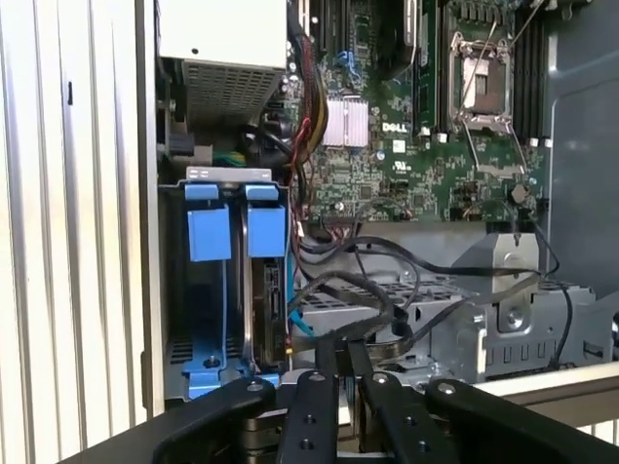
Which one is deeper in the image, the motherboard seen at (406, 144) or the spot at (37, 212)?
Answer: I'd go with the motherboard seen at (406, 144).
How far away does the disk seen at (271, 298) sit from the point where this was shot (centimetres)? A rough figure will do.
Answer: 21 cm or so.
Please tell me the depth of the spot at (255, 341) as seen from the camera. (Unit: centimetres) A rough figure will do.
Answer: Its depth is about 21 cm.
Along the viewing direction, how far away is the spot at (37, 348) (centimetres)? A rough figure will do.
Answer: Approximately 32 cm.
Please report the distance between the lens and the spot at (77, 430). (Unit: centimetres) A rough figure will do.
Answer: About 32 cm.
